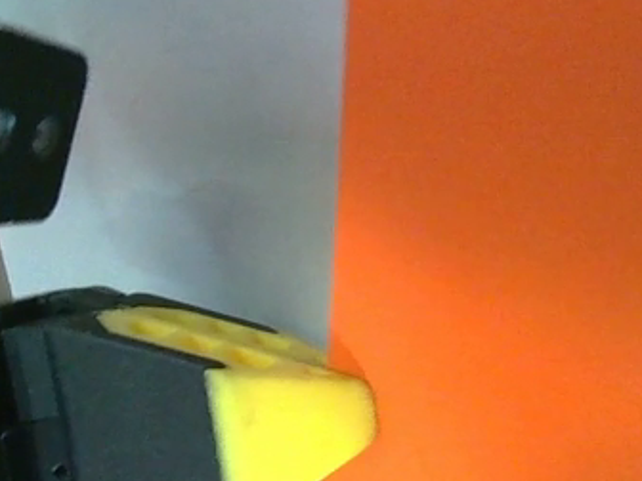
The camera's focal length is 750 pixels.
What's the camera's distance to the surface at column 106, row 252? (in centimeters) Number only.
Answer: 30.2
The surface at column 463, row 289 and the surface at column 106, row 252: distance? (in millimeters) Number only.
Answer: 178
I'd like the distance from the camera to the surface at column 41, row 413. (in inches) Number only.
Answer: 6.4
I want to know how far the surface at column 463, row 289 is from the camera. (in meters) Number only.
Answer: 0.166
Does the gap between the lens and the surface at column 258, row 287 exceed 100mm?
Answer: yes
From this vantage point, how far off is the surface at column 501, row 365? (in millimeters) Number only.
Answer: 158
